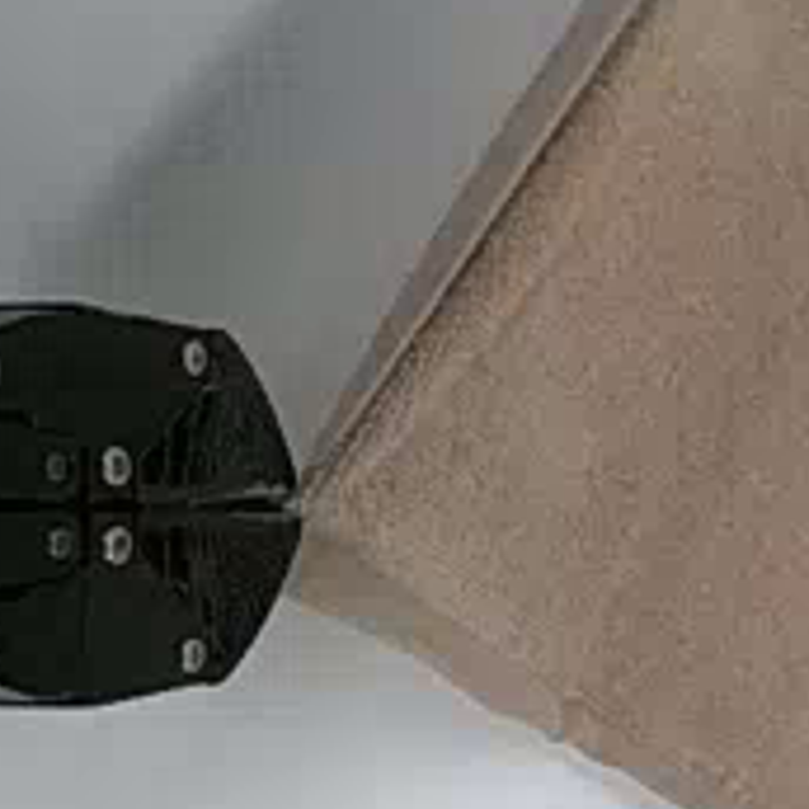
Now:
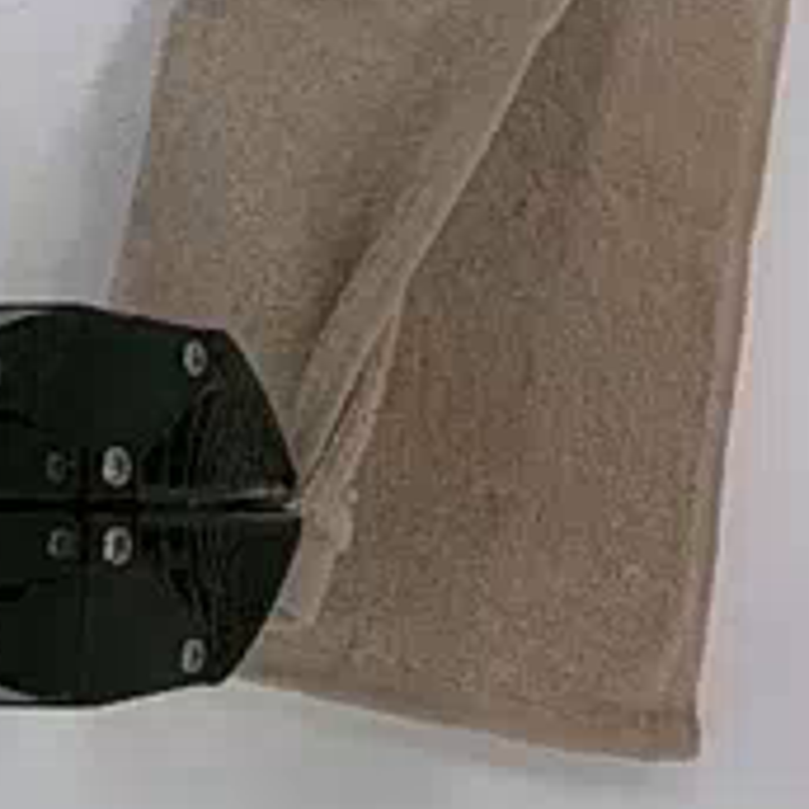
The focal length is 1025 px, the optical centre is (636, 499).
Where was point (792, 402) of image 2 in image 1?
out of view
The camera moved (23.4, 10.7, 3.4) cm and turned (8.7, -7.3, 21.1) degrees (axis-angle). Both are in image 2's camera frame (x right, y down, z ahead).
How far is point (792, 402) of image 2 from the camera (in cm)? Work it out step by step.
Same point in image 1: out of view, so can't triangulate
Depth by eye ≈ 37.8 cm
